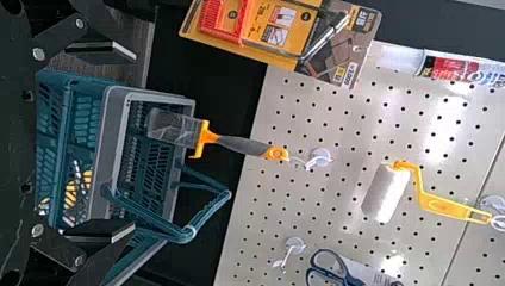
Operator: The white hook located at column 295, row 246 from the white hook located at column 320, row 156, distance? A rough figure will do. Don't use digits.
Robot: Eighteen centimetres.
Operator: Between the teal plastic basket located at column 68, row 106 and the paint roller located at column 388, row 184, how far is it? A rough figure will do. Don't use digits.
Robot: Forty-three centimetres.
